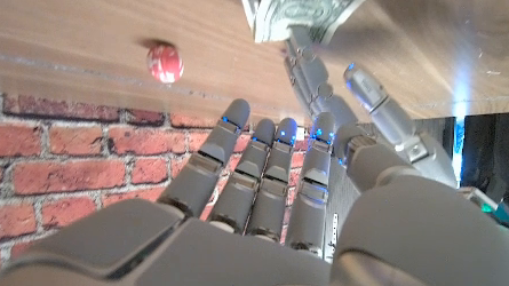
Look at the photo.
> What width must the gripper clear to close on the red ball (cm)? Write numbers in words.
three centimetres
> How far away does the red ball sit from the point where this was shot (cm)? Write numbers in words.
twenty-four centimetres
